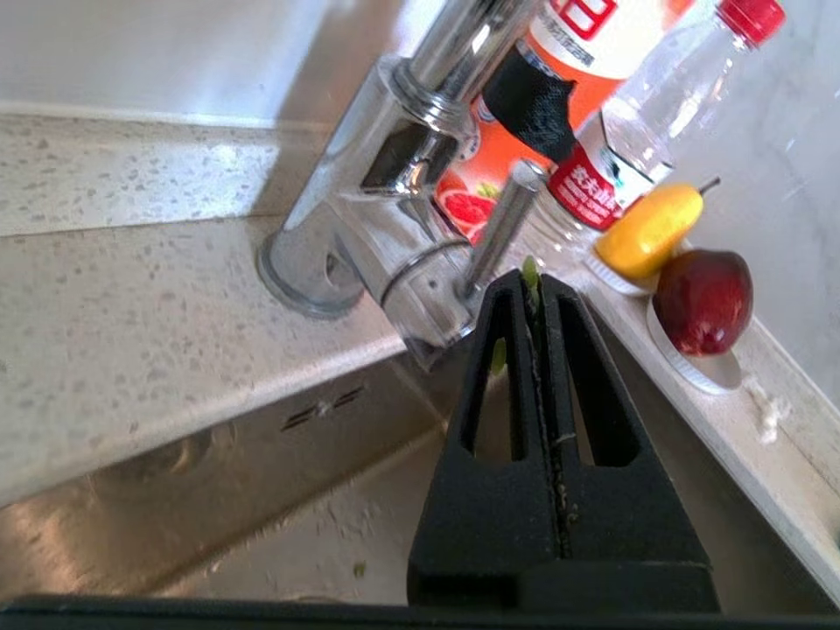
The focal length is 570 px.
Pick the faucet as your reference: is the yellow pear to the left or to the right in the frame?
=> right
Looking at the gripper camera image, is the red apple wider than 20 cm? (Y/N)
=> N
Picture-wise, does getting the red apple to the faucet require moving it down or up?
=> up
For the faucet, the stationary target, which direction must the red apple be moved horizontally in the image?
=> left
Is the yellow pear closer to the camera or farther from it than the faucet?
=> farther
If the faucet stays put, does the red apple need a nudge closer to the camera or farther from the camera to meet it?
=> closer
